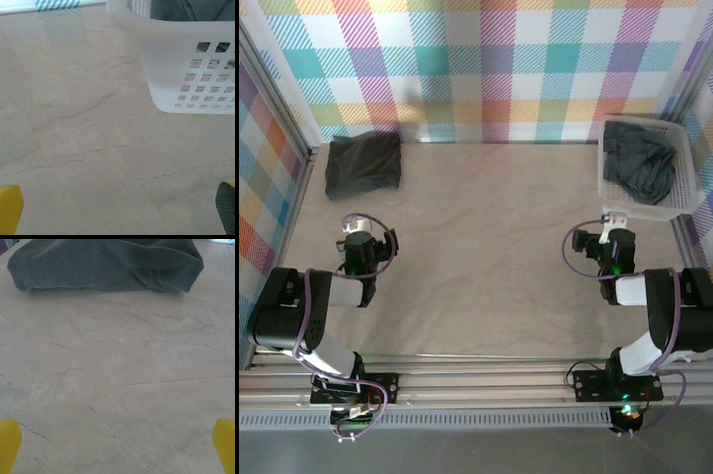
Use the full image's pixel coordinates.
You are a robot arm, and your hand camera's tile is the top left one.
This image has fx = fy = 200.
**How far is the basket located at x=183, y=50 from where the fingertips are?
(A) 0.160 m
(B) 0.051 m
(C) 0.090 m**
(C) 0.090 m

